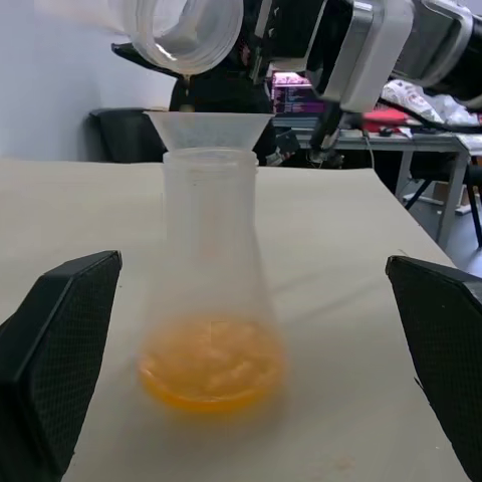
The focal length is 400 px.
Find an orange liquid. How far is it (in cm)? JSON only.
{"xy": [221, 379], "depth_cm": 22.9}
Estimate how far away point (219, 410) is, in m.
0.212
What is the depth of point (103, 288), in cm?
8.7
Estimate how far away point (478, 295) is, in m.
0.069
